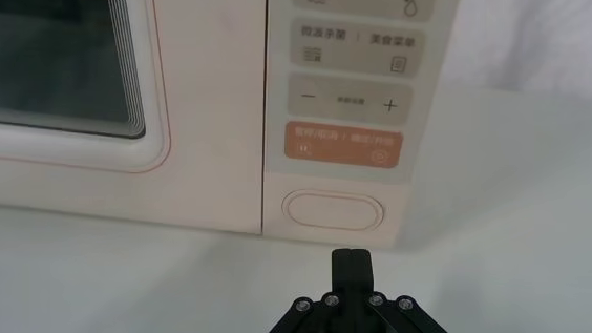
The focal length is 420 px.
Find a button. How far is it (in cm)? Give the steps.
Pixel: (333, 210)
Edges: (283, 206), (383, 214)
Size in the image = √((383 - 283)² + (214 - 206)²) = 100 px
Actual size ≈ 5.6 cm
Depth = focal length × actual size / size in the image = 420 × 5.6 / 100 = 23.5 cm
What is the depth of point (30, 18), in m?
0.18
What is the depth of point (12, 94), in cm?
20.6
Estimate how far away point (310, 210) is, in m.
0.23
